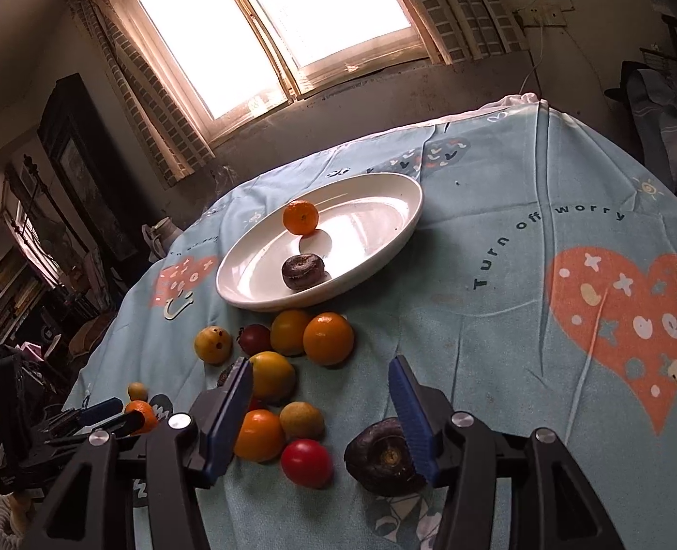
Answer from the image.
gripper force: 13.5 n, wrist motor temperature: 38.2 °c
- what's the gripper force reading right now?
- 13.5 n
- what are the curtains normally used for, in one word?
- shading
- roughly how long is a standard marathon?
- about 42 km
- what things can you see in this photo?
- fruit, a white plate, a printed tablecloth, gripper jaws, a window and curtains
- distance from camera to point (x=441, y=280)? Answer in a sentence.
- The photo places point (x=441, y=280) at a depth of 9.1 inches.
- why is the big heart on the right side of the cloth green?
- it isn't green, it's orange-red
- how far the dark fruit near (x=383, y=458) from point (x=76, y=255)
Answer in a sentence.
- The straight-line distance between the dark fruit near (x=383, y=458) and point (x=76, y=255) is 108.4 inches.
